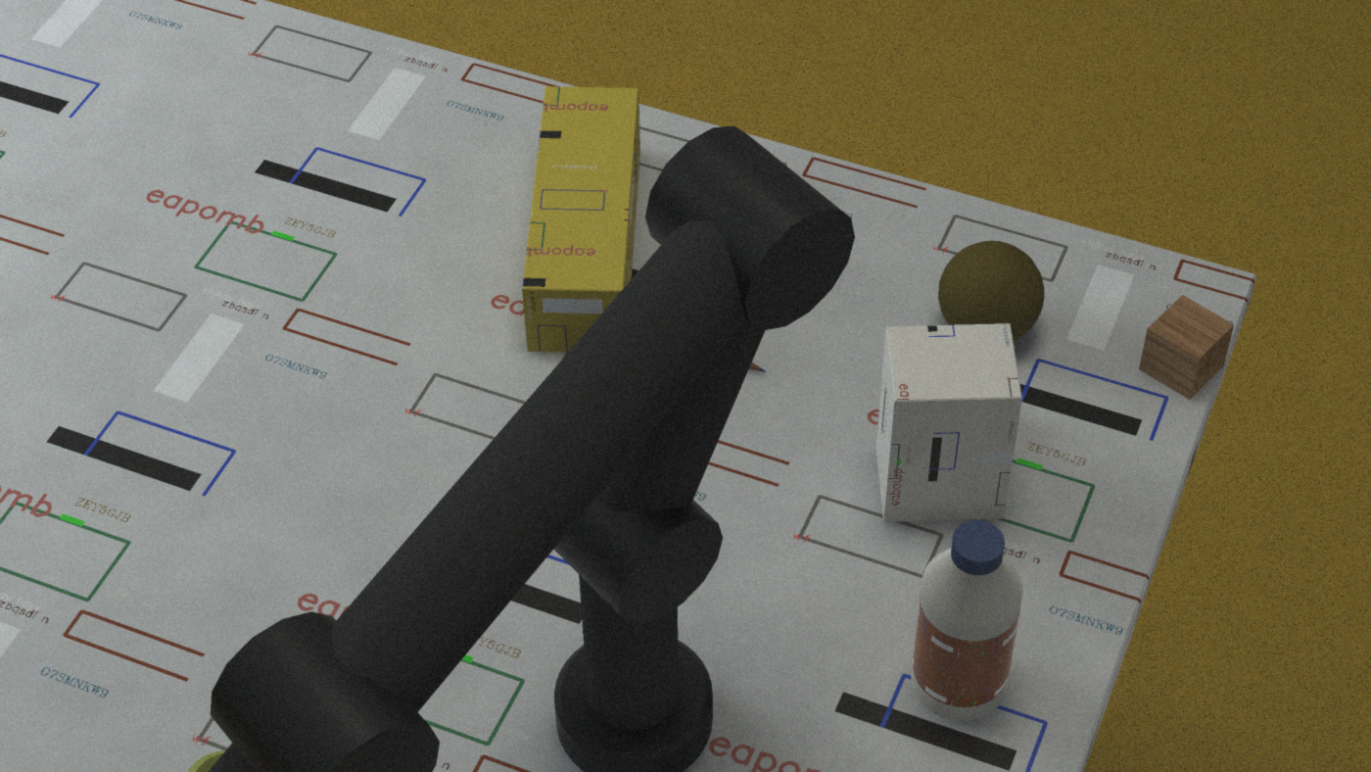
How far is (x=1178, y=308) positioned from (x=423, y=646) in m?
0.722

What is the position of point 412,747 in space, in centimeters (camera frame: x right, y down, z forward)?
(-12.2, 16.2, 105.2)

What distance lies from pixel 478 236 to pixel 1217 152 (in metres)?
1.420

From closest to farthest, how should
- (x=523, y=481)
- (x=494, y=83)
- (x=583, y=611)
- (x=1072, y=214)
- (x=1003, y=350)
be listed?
(x=523, y=481) < (x=583, y=611) < (x=1003, y=350) < (x=494, y=83) < (x=1072, y=214)

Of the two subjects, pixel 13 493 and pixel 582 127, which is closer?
pixel 13 493

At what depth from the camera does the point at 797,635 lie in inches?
58.08

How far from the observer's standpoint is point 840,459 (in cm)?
156.9

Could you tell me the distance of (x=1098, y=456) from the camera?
1.569 metres

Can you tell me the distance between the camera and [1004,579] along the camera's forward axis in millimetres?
1358

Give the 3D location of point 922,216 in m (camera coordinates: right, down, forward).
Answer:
(0.174, -0.124, 1.720)

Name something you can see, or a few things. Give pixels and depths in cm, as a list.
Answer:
- box (581, 212): 163.4 cm

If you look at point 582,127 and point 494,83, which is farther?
point 494,83

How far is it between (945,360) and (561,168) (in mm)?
348

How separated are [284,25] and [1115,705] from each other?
3.522ft

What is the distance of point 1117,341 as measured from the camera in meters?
1.637

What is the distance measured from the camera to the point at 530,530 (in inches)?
43.09

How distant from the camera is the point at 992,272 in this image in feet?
5.197

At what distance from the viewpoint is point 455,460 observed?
157.1 cm
